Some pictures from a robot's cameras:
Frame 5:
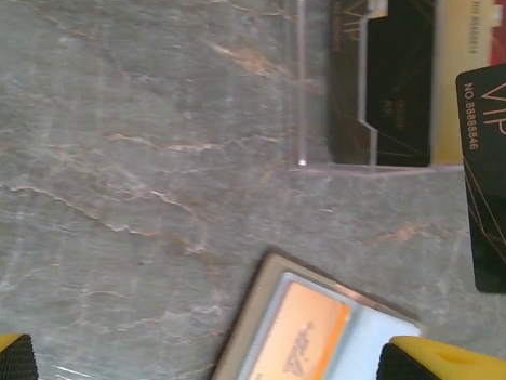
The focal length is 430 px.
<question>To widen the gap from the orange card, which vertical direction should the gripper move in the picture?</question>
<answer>up</answer>
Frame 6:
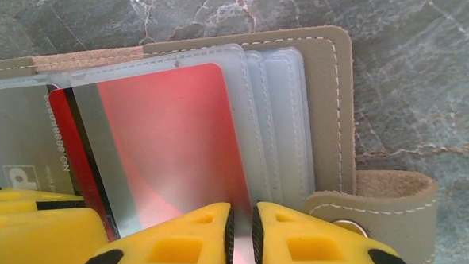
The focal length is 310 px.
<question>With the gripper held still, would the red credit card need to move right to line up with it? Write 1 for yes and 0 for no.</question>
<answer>1</answer>
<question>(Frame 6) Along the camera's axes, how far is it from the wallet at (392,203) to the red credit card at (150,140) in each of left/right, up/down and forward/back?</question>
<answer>left 2.4 inches, up 0.5 inches and forward 0.8 inches</answer>
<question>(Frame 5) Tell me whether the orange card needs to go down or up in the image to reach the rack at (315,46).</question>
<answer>up</answer>
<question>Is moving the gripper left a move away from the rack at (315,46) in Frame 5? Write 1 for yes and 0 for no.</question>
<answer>1</answer>
